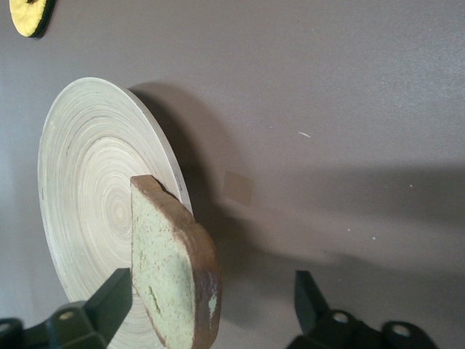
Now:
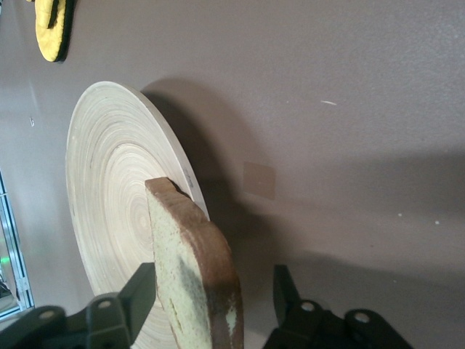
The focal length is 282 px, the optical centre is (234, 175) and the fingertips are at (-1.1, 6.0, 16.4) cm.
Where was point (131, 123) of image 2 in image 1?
[120, 120]
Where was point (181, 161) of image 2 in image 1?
[172, 166]
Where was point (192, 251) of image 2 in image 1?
[184, 248]
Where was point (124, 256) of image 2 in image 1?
[95, 243]
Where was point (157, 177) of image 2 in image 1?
[142, 174]
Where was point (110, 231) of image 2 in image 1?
[82, 218]
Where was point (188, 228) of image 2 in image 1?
[181, 228]
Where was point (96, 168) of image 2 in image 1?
[74, 155]
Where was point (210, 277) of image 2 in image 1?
[199, 271]
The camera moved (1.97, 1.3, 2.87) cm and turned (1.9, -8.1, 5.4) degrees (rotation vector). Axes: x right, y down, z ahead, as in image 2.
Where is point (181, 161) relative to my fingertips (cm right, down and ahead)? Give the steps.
In image 1: (172, 166)
Lens distortion: small
With the camera's turn undone = (172, 166) rotated by (-1.9, 8.1, -5.4) degrees = (213, 179)
Disparity in x = 213 - 181 = 32 px
Pixels from centre = 213 - 234 = -21 px
Depth = (focal length · move right - pixels from centre · move ahead) / disparity = (282 · 1.97 - (-21) · 2.87) / 32 = (555.54 - (-60.27)) / 32 = 615.81 / 32 = 19.2 cm
Right of the camera = (x - centre x) · depth / focal length = (181 - 234) · 19.2 / 282 = -3.6 cm
Down from the camera = (y - centre y) · depth / focal length = (161 - 175) · 19.2 / 282 = -1.0 cm
From the fingertips = (right, down, depth) - fingertips = (-3.6, -1.0, 19.2) - (-1.1, 6.0, 16.4) = (-2.5, -7.0, 2.8) cm
Between the fingers? no
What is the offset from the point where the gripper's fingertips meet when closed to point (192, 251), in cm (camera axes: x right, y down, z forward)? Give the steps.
In image 1: (184, 248)
Lens distortion: small
With the camera's turn undone = (184, 248) rotated by (-1.9, 8.1, -5.4) degrees = (232, 260)
Disparity in x = 232 - 192 = 40 px
Pixels from centre = 232 - 234 = -2 px
Depth = (focal length · move right - pixels from centre · move ahead) / disparity = (282 · 1.97 - (-2) · 2.87) / 40 = (555.54 - (-5.74)) / 40 = 561.28 / 40 = 14.0 cm
Right of the camera = (x - centre x) · depth / focal length = (192 - 234) · 14.0 / 282 = -2.1 cm
Down from the camera = (y - centre y) · depth / focal length = (251 - 175) · 14.0 / 282 = 3.8 cm
From the fingertips = (right, down, depth) - fingertips = (-2.1, 3.8, 14.0) - (-1.1, 6.0, 16.4) = (-1.0, -2.2, -2.4) cm
Between the fingers? no
